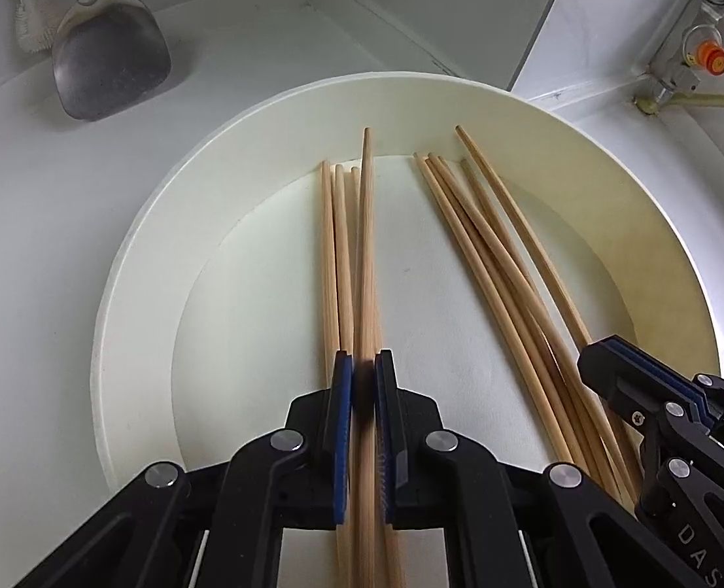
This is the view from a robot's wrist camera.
Tell me the distance between the camera and the surface at (619, 452).
Approx. 6.4 in
Tell me the distance between the camera and the surface at (54, 351).
Approx. 7.3 in
Tell me the distance between the camera and the surface at (692, 354).
Approx. 6.6 in
Tell me the distance between the camera and the surface at (235, 441).
Approx. 6.4 in
Tell me the distance between the camera and the surface at (660, 148).
Approx. 13.4 in
Tell me the distance between the camera and the surface at (18, 286).
Approx. 7.6 in
Distance of the surface at (396, 299) from the lens?
Approx. 7.9 in
Distance, the surface at (660, 148) to the surface at (619, 452)?
Approx. 14.5 in
